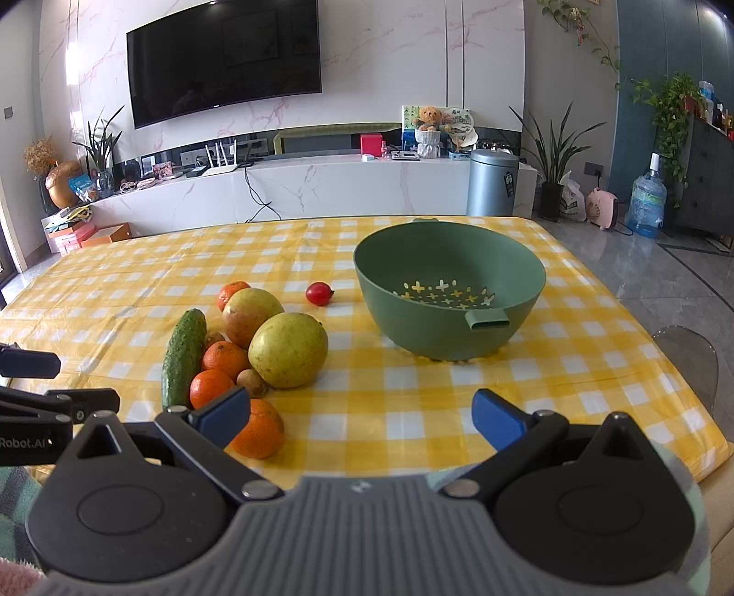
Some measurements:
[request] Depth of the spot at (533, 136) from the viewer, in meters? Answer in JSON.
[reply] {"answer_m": 1.731}
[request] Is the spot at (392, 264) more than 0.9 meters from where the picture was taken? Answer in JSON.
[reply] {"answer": false}
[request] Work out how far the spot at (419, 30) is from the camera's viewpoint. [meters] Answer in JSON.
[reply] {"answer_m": 1.430}
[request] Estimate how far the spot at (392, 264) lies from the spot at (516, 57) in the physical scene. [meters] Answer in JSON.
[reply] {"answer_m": 1.996}
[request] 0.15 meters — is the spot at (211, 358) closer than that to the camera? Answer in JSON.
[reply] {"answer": false}
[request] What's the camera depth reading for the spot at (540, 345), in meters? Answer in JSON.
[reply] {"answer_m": 0.334}
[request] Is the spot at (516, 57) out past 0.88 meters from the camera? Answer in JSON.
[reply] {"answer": true}
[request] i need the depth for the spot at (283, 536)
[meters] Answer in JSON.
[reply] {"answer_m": 0.044}
